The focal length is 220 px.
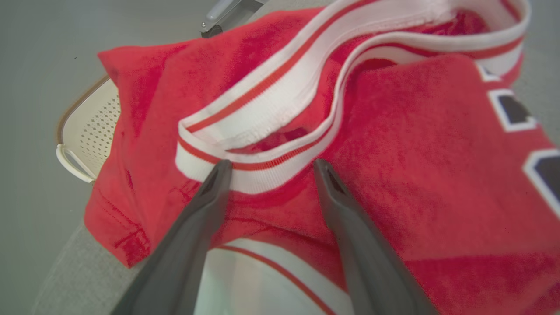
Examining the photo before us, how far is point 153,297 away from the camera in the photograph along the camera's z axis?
5.0 cm

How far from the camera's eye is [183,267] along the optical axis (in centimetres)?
5.8

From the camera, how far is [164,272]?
56 millimetres

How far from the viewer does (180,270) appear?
0.188 feet
